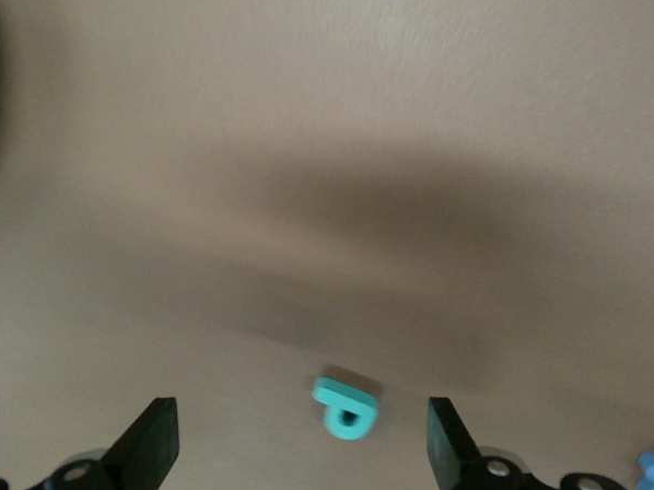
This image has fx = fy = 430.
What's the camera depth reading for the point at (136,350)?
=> 21.8 cm
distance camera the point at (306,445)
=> 22.2 cm
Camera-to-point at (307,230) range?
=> 18.3 cm
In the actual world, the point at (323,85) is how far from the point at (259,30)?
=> 3.1 cm
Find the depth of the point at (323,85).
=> 16.3 cm
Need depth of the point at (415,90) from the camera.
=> 15.9 cm
